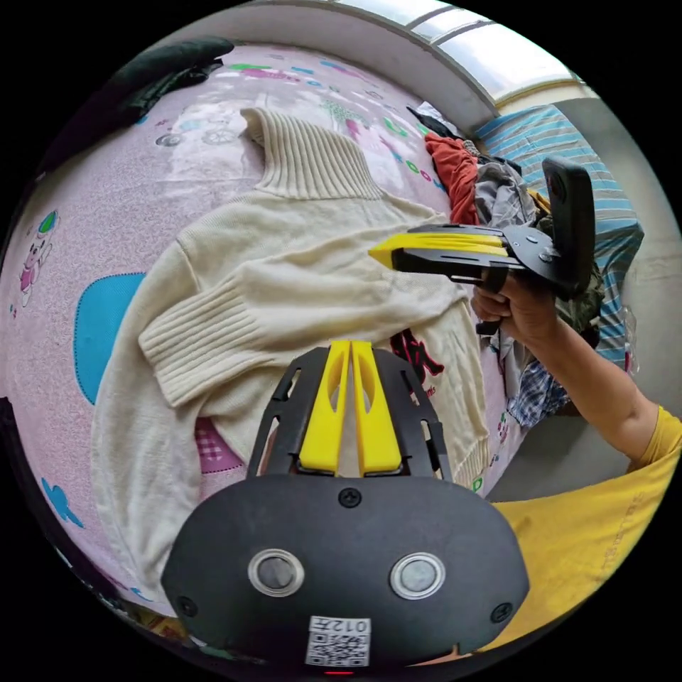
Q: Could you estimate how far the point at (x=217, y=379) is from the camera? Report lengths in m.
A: About 0.155 m from the camera.
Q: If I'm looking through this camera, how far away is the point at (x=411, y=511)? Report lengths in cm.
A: Around 4.2 cm.
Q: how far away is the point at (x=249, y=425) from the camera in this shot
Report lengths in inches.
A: Close to 7.4 in.
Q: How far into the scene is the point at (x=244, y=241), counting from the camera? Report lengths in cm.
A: I'd estimate 19.3 cm.
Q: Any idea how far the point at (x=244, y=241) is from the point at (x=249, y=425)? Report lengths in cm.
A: Roughly 20.3 cm.
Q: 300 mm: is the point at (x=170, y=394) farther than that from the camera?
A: No
